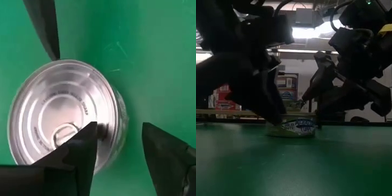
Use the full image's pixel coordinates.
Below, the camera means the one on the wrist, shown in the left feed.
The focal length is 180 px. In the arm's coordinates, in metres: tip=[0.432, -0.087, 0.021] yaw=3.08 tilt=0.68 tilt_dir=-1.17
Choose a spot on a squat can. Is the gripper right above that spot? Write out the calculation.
Squat can: at (65, 117)
Going straight down, the gripper lands at: (121, 130)
Offset right in the image ≈ -0.037 m
Offset up in the image ≈ 0.009 m
Image right, in the arm's axes = (cos(yaw), sin(yaw)) = (cos(3.08), sin(3.08)) = (-0.998, 0.062)
Image up, in the arm's axes = (-sin(yaw), cos(yaw)) = (-0.062, -0.998)
Move = offset right · image right + offset up · image up = -0.037 · (-0.998, 0.062) + 0.009 · (-0.062, -0.998) = (0.036, -0.011) m
Goal = tip + move = (0.432, -0.087) + (0.036, -0.011) = (0.468, -0.098) m
Distance to move = √(0.036² + (-0.011)²) = 0.038 m
Lined up (within 0.02 m)? 0.038 ≥ 0.02, so no
